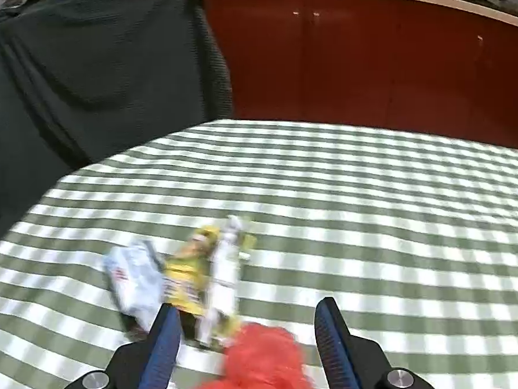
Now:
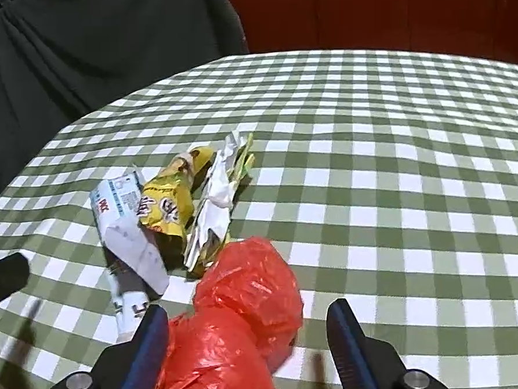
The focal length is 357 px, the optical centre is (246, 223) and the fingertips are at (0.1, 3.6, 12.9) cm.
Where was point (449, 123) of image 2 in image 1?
[427, 213]
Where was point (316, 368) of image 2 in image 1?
out of view
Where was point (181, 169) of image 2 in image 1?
[197, 252]
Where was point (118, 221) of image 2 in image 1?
[137, 293]
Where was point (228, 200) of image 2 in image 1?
[234, 280]
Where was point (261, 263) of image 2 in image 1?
[268, 342]
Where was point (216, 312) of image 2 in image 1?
[228, 378]
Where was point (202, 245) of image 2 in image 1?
[212, 321]
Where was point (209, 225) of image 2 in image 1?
[218, 303]
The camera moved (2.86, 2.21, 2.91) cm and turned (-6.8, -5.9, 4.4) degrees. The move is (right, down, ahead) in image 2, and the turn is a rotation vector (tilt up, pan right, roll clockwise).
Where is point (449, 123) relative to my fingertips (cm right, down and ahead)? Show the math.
In image 1: (427, 213)
Lens distortion: too large to triangulate
Estimated depth ≈ 23.6 cm
Right of the camera ≈ 15.7 cm
Down from the camera ≈ -7.8 cm
From the fingertips = (right, down, depth) − fingertips = (15.7, -7.8, 23.6) − (0.1, 3.6, 12.9) = (15.6, -11.4, 10.7) cm
If I closed now, would that point be between the fingertips? no
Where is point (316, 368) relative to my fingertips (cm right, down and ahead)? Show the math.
In image 1: out of view, so can't triangulate
Estimated depth ≈ 13.2 cm
Right of the camera ≈ 2.8 cm
Down from the camera ≈ 5.8 cm
From the fingertips = (right, down, depth) − fingertips = (2.8, 5.8, 13.2) − (0.1, 3.6, 12.9) = (2.7, 2.2, 0.3) cm
If I closed now, would that point be between the fingertips? no
